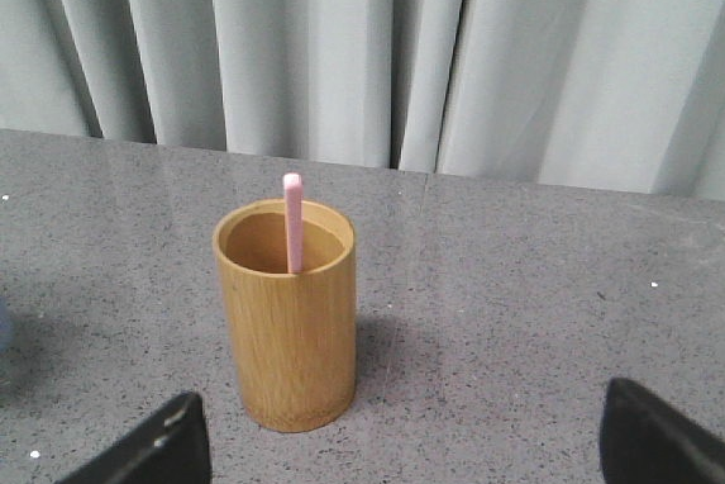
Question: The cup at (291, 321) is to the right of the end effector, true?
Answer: no

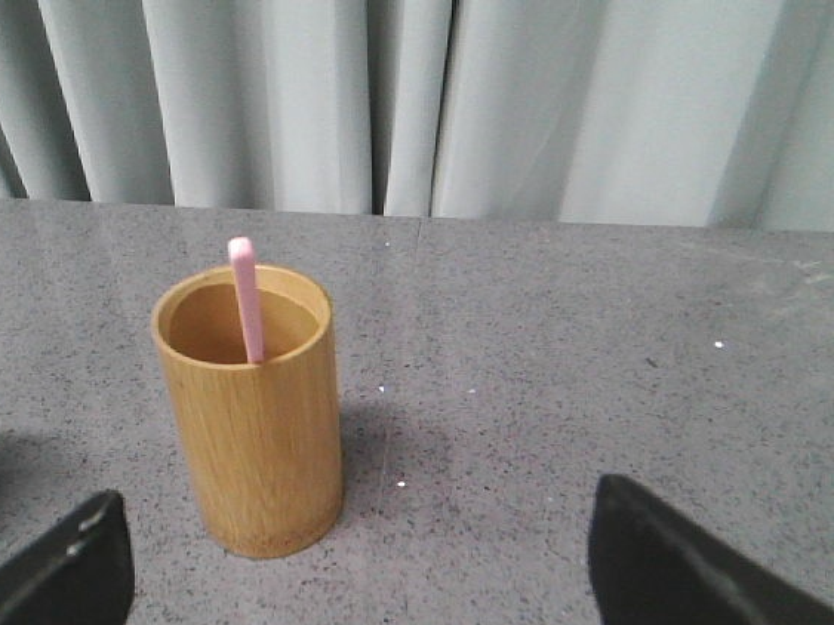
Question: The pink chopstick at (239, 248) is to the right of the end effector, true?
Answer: no

